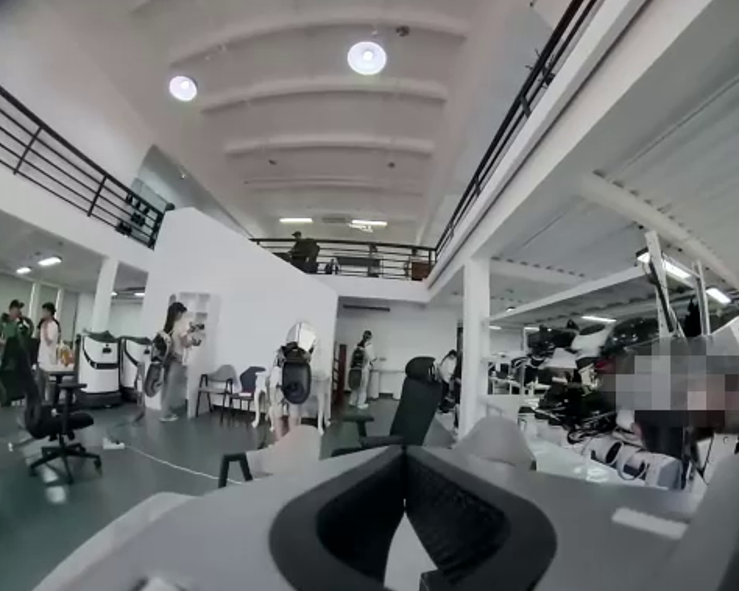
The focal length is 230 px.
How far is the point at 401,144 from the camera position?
553.4 centimetres

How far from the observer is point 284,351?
2476 millimetres

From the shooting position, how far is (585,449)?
74.6cm

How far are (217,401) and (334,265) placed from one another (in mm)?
3855

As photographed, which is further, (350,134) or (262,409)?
(350,134)

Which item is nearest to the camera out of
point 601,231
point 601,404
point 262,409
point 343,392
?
point 601,404

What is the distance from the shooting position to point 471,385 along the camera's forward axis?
2.38 m

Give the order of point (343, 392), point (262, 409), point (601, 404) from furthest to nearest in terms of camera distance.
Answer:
1. point (343, 392)
2. point (262, 409)
3. point (601, 404)

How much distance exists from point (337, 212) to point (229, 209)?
11.897 ft

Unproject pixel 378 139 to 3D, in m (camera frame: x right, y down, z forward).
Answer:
(0.127, -3.948, 5.549)

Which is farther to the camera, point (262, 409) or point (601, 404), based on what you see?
point (262, 409)

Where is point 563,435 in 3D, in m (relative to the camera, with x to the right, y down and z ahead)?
(1.105, 0.782, 0.924)

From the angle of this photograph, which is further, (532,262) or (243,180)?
(243,180)

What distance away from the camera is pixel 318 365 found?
3505mm

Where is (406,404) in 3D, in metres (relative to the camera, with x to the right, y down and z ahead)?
(0.245, 0.760, 1.511)

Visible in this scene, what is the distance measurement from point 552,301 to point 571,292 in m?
0.19

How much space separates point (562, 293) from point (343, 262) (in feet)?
16.96

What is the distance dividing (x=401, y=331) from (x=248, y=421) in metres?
3.69

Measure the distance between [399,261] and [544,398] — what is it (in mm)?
4774

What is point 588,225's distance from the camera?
1.98 m

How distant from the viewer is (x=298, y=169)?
661.4cm

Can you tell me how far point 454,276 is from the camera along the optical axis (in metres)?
3.57

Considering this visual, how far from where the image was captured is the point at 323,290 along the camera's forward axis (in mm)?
3840
